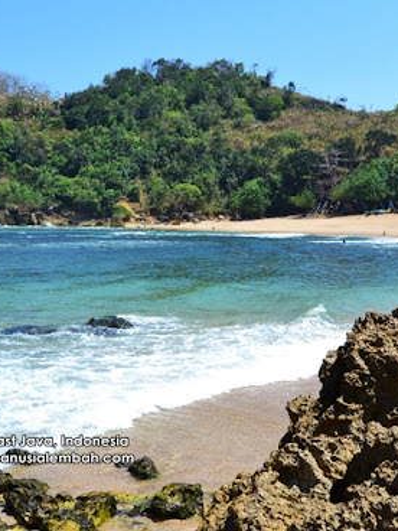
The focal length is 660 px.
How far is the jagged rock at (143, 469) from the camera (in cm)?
736.3
